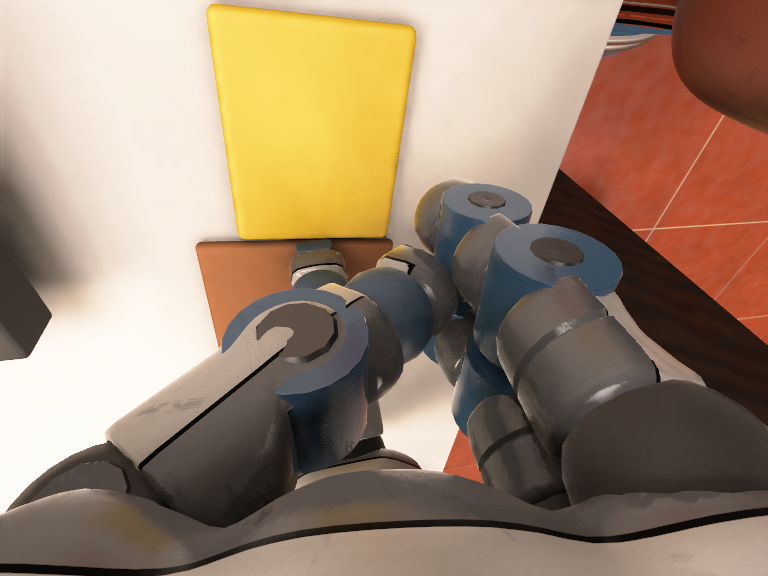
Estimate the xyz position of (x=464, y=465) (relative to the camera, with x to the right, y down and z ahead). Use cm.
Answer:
(47.4, 104.5, 233.5)

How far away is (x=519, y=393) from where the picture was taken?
6.6 centimetres

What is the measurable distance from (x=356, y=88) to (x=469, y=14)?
0.137 feet

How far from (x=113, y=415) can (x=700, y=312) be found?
0.52m

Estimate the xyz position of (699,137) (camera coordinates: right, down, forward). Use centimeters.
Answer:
(88.2, -42.1, 110.9)

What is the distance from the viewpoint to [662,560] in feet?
0.12

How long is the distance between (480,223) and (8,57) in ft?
0.44

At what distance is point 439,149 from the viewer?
151 mm

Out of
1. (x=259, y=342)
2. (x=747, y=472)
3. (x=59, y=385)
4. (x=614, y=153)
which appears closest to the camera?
(x=747, y=472)

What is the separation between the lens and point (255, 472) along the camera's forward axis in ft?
0.19

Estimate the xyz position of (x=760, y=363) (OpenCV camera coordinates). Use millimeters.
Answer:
(351, 70, 370)

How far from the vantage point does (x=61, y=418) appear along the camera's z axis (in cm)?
20.9

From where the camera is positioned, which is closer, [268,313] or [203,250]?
[268,313]

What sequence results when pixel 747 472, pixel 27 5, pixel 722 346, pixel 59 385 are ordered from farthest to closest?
pixel 722 346 → pixel 59 385 → pixel 27 5 → pixel 747 472

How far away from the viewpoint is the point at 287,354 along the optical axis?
66 millimetres

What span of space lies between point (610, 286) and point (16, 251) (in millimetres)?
189

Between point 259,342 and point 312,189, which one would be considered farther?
point 312,189

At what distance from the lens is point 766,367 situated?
36.7 centimetres

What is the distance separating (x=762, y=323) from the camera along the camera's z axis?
1.92 m

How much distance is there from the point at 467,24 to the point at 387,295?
0.10 metres

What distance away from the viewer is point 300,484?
115 mm

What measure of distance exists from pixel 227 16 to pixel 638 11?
45.1cm

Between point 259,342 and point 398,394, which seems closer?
point 259,342
